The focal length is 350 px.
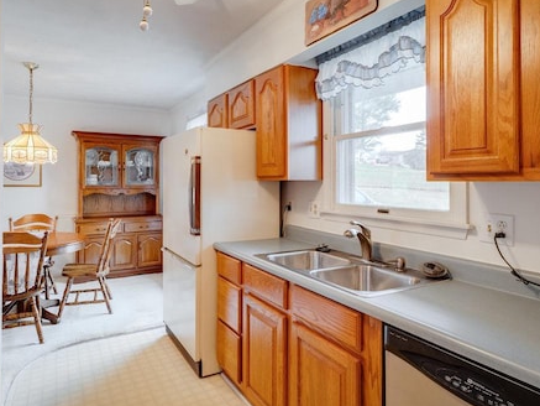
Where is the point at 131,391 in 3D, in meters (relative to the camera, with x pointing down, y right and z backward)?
(1.17, -0.88, -2.21)

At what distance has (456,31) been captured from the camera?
1.29 metres

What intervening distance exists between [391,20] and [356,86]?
0.37 metres

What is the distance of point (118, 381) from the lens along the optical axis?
90.7 inches

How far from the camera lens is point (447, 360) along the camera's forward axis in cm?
107

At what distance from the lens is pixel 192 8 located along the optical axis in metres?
2.12

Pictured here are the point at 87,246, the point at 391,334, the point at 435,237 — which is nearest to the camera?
the point at 391,334

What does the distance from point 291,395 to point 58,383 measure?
1597 millimetres

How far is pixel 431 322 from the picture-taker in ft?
3.74

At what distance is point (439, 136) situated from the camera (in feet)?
4.49

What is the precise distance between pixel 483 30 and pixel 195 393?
2.37 m

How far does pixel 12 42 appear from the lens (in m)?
2.55

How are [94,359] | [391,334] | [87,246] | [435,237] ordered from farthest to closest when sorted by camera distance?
1. [87,246]
2. [94,359]
3. [435,237]
4. [391,334]

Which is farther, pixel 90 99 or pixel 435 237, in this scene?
pixel 90 99

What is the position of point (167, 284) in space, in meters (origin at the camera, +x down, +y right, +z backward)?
(0.66, -0.86, -2.87)

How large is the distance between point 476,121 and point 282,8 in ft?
4.71

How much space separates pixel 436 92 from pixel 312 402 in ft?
4.52

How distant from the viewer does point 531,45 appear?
3.64 feet

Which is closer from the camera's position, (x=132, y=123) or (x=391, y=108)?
(x=391, y=108)

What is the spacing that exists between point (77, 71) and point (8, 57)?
0.59m

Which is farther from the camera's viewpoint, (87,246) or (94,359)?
(87,246)

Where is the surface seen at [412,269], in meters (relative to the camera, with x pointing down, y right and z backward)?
(0.32, 0.69, -1.80)

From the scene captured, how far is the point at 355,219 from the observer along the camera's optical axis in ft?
7.02
